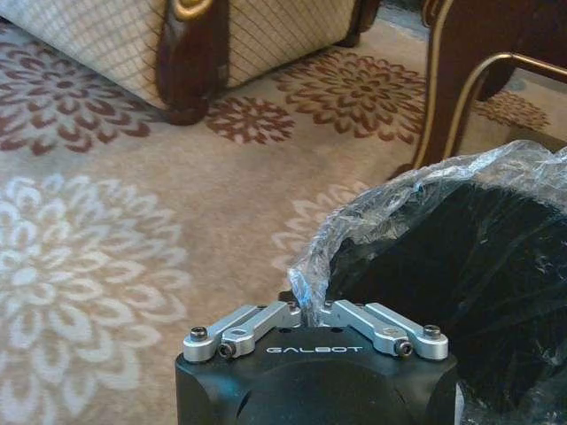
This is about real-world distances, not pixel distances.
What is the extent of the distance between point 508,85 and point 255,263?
1.262 meters

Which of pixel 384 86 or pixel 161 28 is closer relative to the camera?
pixel 161 28

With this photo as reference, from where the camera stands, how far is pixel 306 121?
890 millimetres

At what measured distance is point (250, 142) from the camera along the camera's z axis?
2.601 feet

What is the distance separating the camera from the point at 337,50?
49.71 inches

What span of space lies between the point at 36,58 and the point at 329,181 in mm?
846

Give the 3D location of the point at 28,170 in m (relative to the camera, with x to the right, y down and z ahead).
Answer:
(-0.468, -0.086, 0.632)

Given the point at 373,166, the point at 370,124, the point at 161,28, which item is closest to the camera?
the point at 161,28

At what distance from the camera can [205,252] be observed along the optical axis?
560 mm

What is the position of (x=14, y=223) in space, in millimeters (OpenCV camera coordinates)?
(-427, 10, 546)

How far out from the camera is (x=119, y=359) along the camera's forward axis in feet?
1.406

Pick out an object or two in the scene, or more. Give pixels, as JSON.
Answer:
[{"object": "crinkly clear plastic liner", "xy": [390, 212]}]

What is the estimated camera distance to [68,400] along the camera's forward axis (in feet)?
1.280

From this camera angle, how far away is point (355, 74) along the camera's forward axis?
1140mm

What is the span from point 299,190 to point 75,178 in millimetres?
416

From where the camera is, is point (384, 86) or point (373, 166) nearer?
point (373, 166)

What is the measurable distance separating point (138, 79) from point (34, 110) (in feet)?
0.894

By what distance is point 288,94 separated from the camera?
0.980 meters
